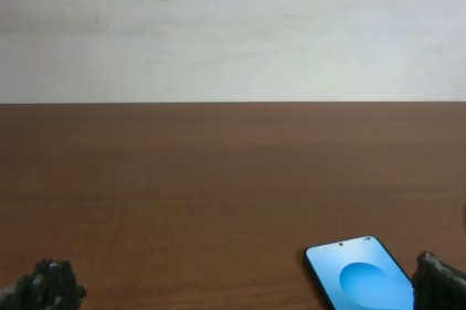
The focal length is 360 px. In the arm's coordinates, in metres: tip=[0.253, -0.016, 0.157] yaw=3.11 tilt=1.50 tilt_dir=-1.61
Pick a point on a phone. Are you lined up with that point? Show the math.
Phone: at (363, 281)
Where the gripper would land if lowered straight down: below the image
Gap right in the image ≈ 0.104 m
Gap up in the image ≈ 0.138 m
Image right, in the arm's axes = (cos(yaw), sin(yaw)) = (cos(3.11), sin(3.11)) = (-1.000, 0.032)
Image up, in the arm's axes = (-sin(yaw), cos(yaw)) = (-0.032, -1.000)
Move = gap right · image right + gap up · image up = 0.104 · (-1.000, 0.032) + 0.138 · (-0.032, -1.000) = (-0.108, -0.135) m
Target = tip + move = (0.253, -0.016) + (-0.108, -0.135) = (0.145, -0.151) m
Length of the move = √((-0.108)² + (-0.135)²) = 0.173 m
Lined up (within 0.02 m)? 0.173 ≥ 0.02, so no
